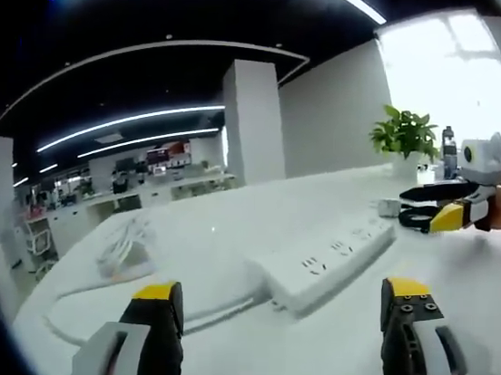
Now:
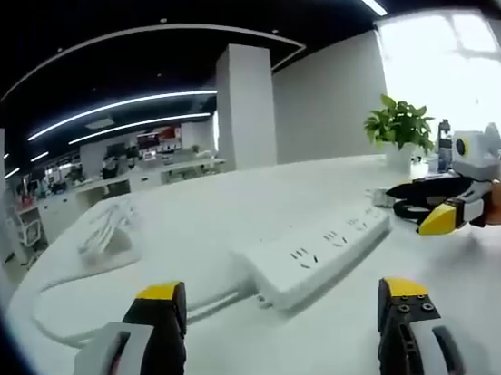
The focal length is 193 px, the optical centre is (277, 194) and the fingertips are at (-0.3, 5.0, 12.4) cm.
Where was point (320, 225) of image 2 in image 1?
[327, 235]
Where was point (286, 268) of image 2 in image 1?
[297, 273]
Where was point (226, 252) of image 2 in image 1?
[239, 262]
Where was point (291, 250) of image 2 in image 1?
[302, 259]
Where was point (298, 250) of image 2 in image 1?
[308, 259]
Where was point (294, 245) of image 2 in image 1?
[303, 254]
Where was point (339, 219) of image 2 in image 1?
[345, 230]
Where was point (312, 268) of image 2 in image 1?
[321, 274]
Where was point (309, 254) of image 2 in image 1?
[318, 263]
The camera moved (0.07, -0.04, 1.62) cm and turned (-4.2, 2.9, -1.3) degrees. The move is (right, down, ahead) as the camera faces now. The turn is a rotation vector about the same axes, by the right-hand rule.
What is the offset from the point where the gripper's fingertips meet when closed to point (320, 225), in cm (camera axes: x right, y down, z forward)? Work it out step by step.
In image 1: (327, 235)
Lens distortion: small
With the camera's turn undone = (327, 235) rotated by (4.2, -2.9, 1.3) degrees = (315, 221)
Parallax in x = 315 − 320 = -5 px, too small to triangulate
Depth by eye ≈ 20.0 cm
Right of the camera = (x − centre x) × depth ÷ focal length = (320 − 277) × 20.0 ÷ 193 = 4.5 cm
Down from the camera = (y − centre y) × depth ÷ focal length = (225 − 194) × 20.0 ÷ 193 = 3.2 cm
From the fingertips = (right, down, depth) − fingertips = (4.5, 3.2, 20.0) − (-0.3, 5.0, 12.4) = (4.8, -1.8, 7.6) cm
Between the fingers? no
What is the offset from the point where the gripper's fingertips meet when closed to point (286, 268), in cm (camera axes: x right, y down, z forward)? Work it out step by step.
In image 1: (297, 273)
Lens distortion: too large to triangulate
Depth by eye ≈ 14.1 cm
Right of the camera ≈ 0.7 cm
Down from the camera ≈ 5.7 cm
From the fingertips = (right, down, depth) − fingertips = (0.7, 5.7, 14.1) − (-0.3, 5.0, 12.4) = (1.0, 0.7, 1.7) cm
Between the fingers? no
